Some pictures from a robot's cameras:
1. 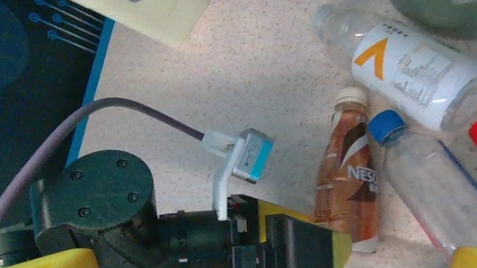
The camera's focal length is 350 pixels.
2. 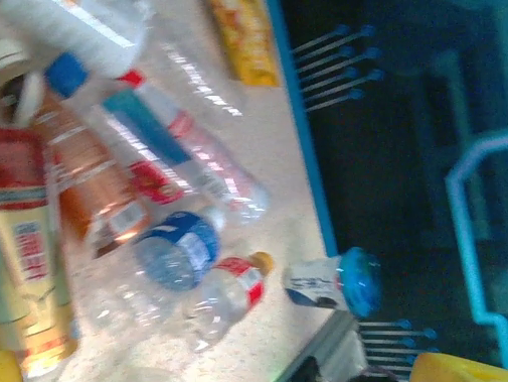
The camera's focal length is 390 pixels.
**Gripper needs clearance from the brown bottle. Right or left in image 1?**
left

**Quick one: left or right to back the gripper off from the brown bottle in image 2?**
right

